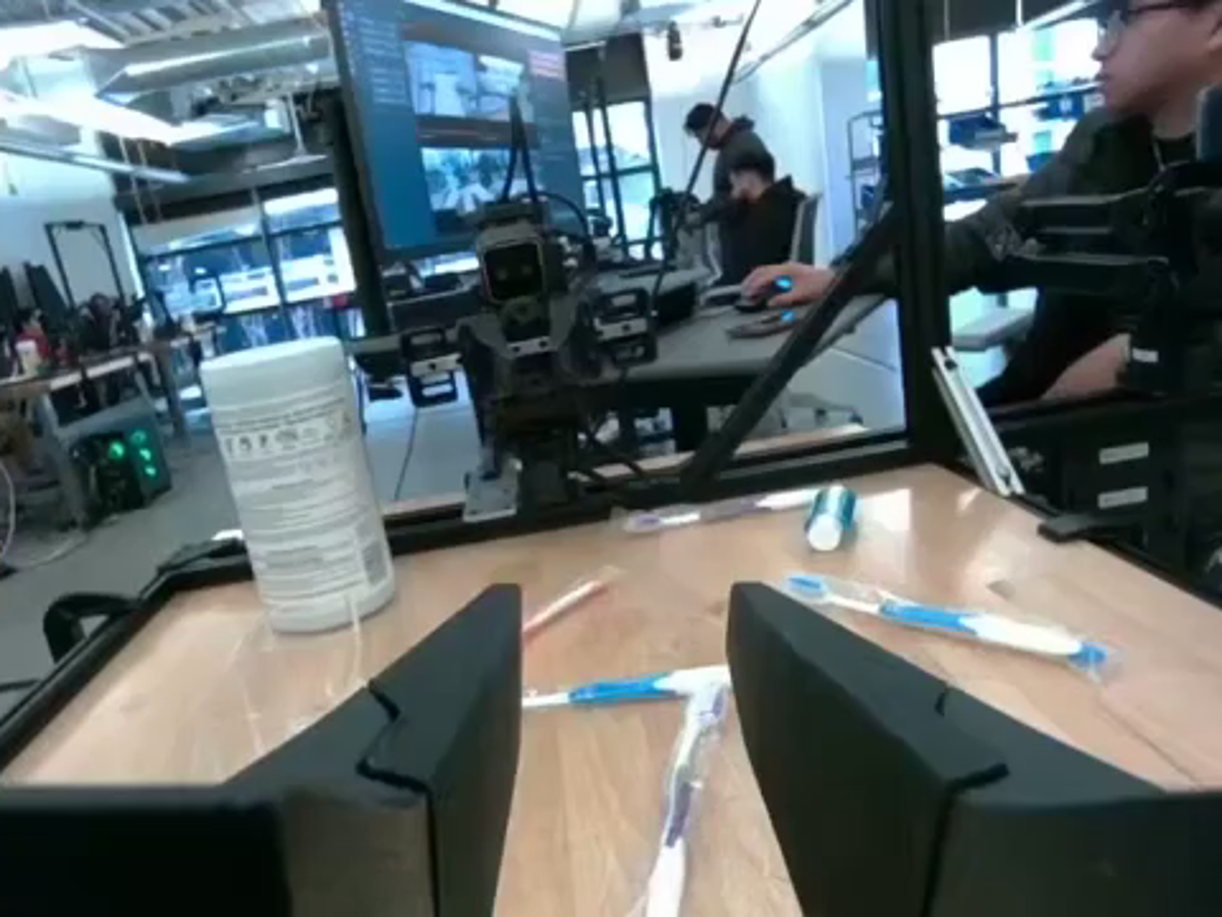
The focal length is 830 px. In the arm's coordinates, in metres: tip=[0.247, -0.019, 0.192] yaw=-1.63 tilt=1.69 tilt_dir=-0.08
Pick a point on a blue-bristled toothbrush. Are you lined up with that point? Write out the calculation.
Blue-bristled toothbrush: pixel (1050, 640)
Where the gripper would land if lowered straight down: below the image
Gap right in the image: about 0.227 m
Gap up in the image: about 0.305 m
Image right, in the arm's axes = (cos(yaw), sin(yaw)) = (cos(-1.63), sin(-1.63)) = (-0.059, -0.998)
Image up, in the arm's axes = (-sin(yaw), cos(yaw)) = (0.998, -0.059)
Move = gap right * image right + gap up * image up = 0.227 * (-0.059, -0.998) + 0.305 * (0.998, -0.059) = (0.291, -0.245) m
New position = tip + move = (0.247, -0.019) + (0.291, -0.245) = (0.538, -0.264) m
Distance to move = sqrt(0.291^2 + (-0.245)^2) = 0.380 m
Lined up (within 0.02 m)? 0.380 >= 0.02, so no
